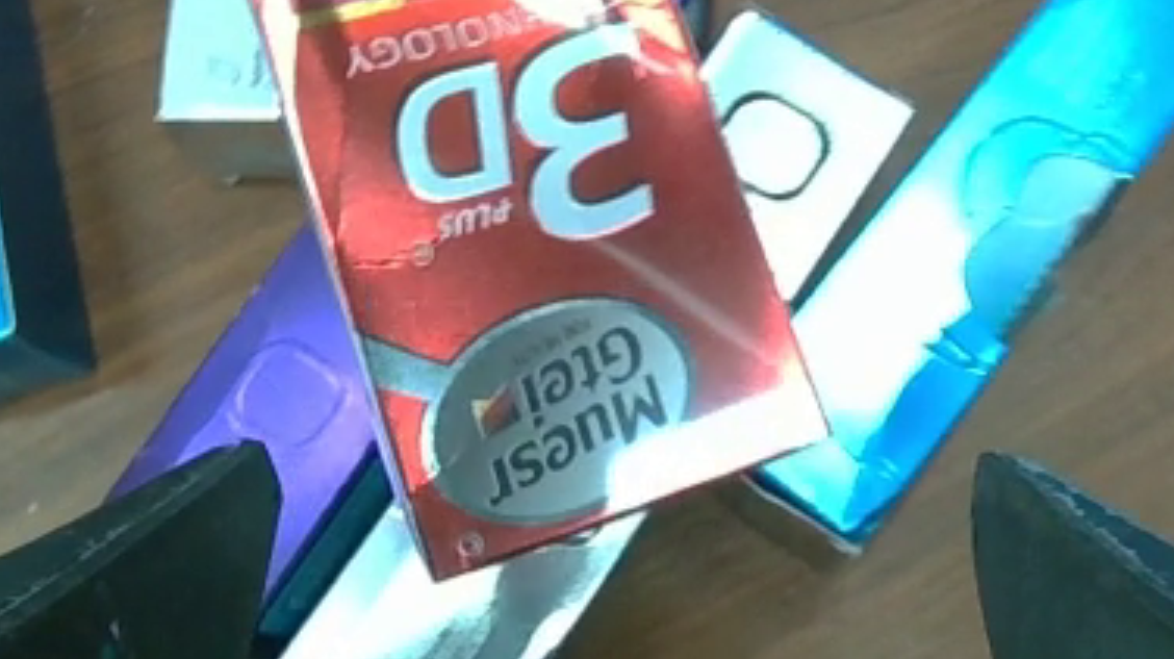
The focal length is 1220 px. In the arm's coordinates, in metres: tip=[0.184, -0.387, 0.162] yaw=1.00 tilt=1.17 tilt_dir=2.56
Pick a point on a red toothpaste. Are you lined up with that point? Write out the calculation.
Red toothpaste: at (563, 307)
Where the gripper would land, going straight down: (618, 498)
Gap right in the image ~ -0.008 m
Gap up in the image ~ 0.023 m
Image right, in the arm's axes = (cos(yaw), sin(yaw)) = (cos(1.00), sin(1.00)) = (0.540, 0.841)
Image up, in the arm's axes = (-sin(yaw), cos(yaw)) = (-0.841, 0.540)
Move = gap right * image right + gap up * image up = -0.008 * (0.540, 0.841) + 0.023 * (-0.841, 0.540) = (-0.024, 0.006) m
New position = tip + move = (0.184, -0.387) + (-0.024, 0.006) = (0.160, -0.381) m
Length of the move = sqrt((-0.024)**2 + 0.006**2) = 0.025 m
Lined up (within 0.02 m)? 0.025 >= 0.02, so no
